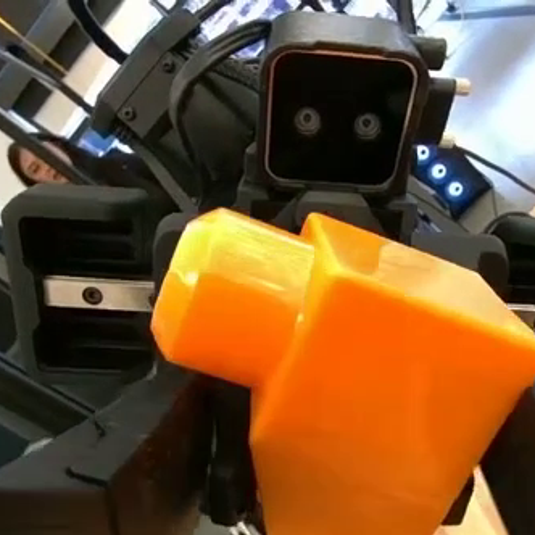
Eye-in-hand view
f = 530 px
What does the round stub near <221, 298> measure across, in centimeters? 2.2 centimeters
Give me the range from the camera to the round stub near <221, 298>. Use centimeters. 7.7 centimeters
